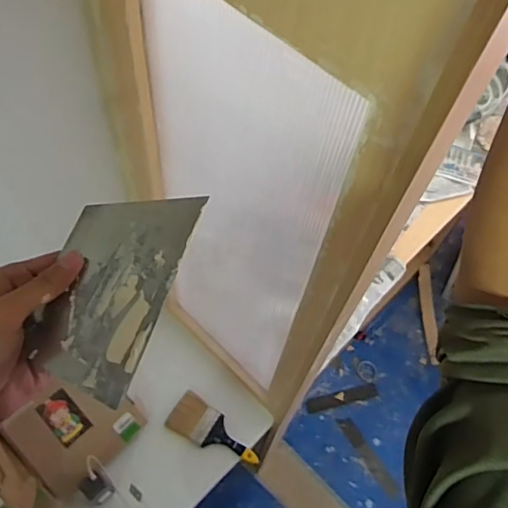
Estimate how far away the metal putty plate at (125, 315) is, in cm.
34.6
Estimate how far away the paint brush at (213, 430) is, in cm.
138.7
